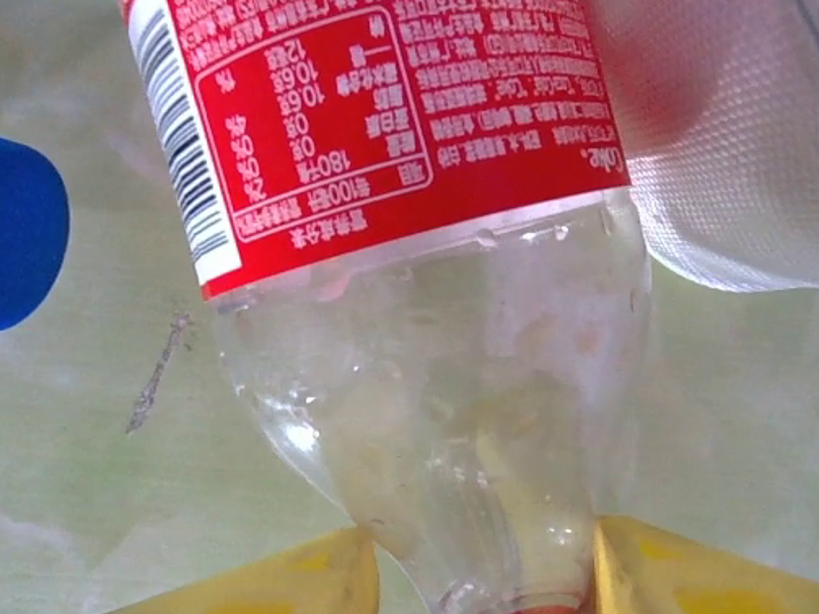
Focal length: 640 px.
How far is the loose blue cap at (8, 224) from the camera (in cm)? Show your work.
Actual span ~ 2.9 cm
Endpoints: (8, 140), (8, 328)
Apparent span = 328 - 140 = 188 px
Distance from the camera = focal length * actual span / apparent span = 640 * 2.9 / 188 = 9.9 cm
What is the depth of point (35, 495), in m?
0.130
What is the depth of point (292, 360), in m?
0.078
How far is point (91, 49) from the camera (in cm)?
12.6
